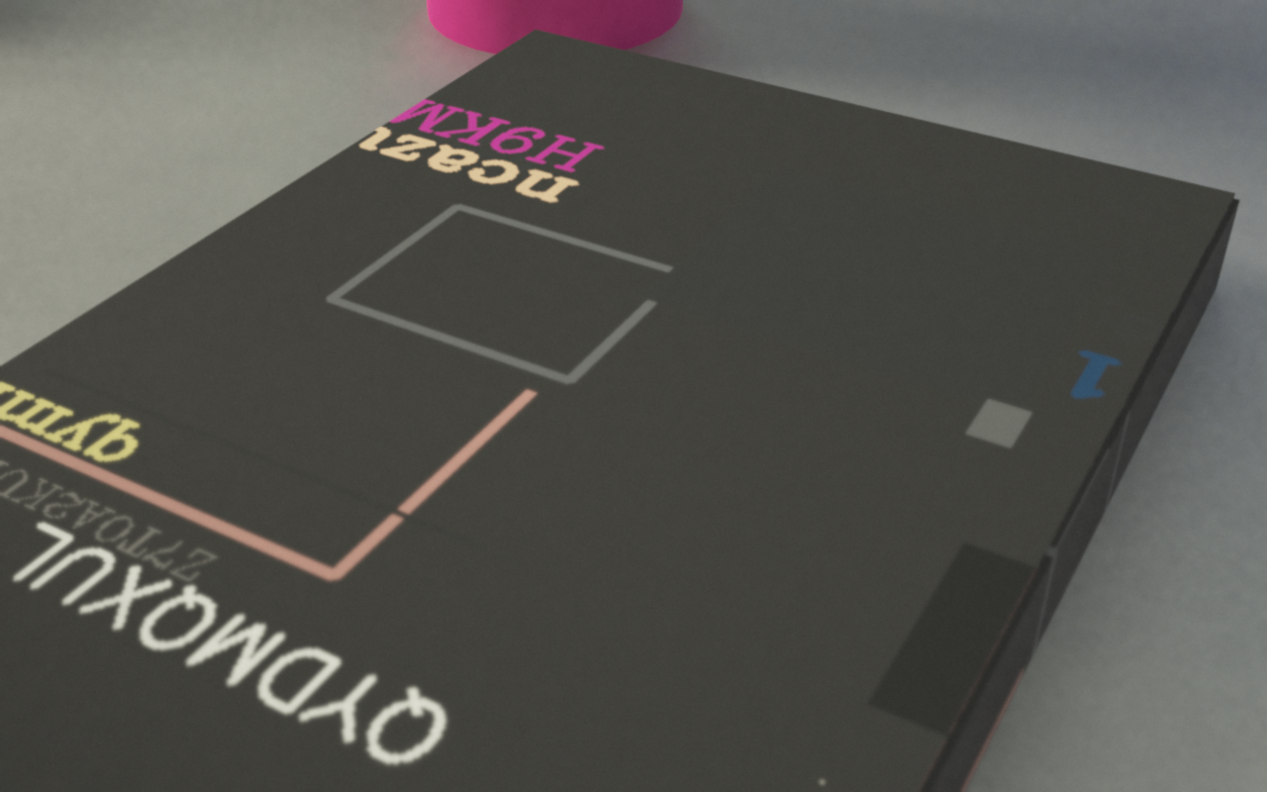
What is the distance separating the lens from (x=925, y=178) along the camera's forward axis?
0.261m

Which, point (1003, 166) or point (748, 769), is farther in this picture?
point (1003, 166)

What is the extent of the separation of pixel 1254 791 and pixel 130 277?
19.9cm

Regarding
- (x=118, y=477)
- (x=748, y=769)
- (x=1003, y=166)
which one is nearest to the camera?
(x=748, y=769)

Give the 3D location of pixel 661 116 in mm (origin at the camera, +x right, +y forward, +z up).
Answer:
(5, 281, 52)

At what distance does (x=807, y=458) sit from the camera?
0.199 meters

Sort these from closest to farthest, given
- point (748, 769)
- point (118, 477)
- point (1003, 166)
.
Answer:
point (748, 769) < point (118, 477) < point (1003, 166)

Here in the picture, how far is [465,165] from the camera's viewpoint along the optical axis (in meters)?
0.265

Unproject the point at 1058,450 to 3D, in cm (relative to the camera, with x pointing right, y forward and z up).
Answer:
(5.6, 20.0, -0.7)

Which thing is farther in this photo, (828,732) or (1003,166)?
(1003,166)

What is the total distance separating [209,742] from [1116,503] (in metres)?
0.132

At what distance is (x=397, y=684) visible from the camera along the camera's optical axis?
0.167 meters

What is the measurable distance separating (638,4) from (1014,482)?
0.189 m

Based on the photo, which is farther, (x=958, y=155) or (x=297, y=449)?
(x=958, y=155)

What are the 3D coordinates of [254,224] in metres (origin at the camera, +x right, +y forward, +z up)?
(-0.062, 0.249, 0.028)

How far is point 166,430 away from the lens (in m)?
0.204

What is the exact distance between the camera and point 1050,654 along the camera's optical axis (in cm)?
19.6

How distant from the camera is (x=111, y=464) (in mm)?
198

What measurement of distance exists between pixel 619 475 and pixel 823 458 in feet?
0.088

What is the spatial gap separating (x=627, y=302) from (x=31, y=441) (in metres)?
0.086

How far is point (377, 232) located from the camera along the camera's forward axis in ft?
0.809

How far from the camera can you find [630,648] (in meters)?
0.171

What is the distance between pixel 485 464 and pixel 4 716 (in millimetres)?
65
